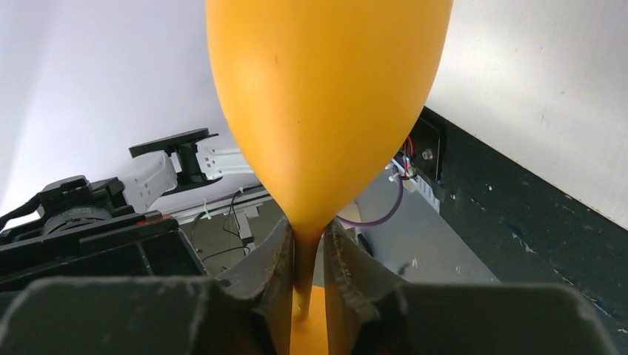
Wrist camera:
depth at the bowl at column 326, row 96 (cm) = 8.4
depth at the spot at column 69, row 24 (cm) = 53.7
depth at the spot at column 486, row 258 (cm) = 32.5
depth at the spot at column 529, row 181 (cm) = 24.4
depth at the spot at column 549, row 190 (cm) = 22.8
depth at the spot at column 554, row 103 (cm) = 20.7
